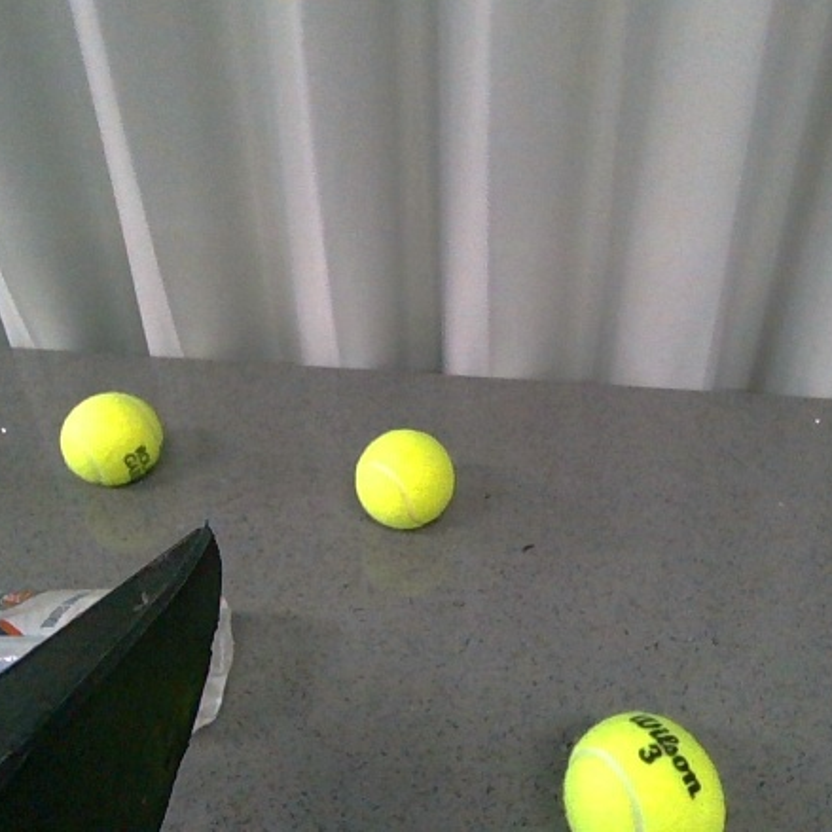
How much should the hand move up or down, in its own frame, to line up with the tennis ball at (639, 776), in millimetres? The gripper should go 221 mm down.
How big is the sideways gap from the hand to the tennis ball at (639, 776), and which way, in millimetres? I'd say 64 mm right.
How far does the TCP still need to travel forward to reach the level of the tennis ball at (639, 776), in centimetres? 11.0 cm.
